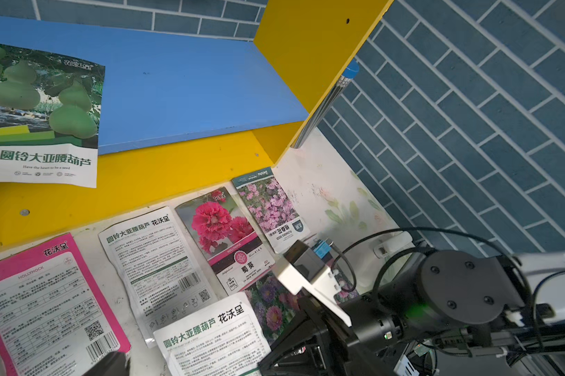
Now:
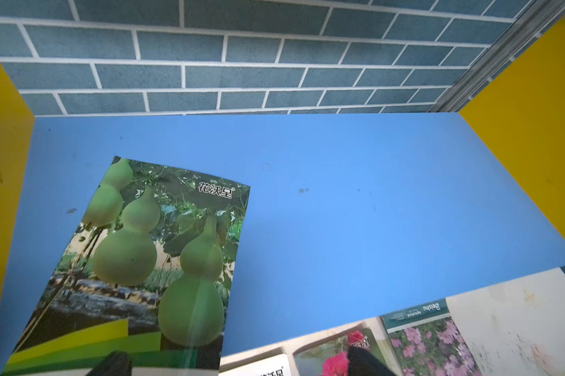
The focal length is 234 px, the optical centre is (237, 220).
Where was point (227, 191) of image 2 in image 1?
[87, 66]
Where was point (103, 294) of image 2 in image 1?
[3, 112]
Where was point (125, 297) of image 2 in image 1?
[21, 114]
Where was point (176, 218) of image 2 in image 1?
[50, 77]
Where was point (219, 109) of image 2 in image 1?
hidden
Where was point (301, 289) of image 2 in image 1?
[148, 118]
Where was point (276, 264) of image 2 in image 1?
[130, 107]
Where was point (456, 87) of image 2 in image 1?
hidden
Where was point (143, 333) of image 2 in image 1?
[40, 131]
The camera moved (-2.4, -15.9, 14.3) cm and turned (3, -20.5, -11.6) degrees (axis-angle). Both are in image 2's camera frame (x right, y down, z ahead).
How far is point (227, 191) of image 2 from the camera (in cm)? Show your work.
Match in image 1: (87, 66)
Lens distortion: small, but non-square pixels can throw off triangulation
Depth ≈ 19.6 cm
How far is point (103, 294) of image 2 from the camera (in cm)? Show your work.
Match in image 1: (3, 112)
Lens distortion: small, but non-square pixels can throw off triangulation
Depth ≈ 14.5 cm
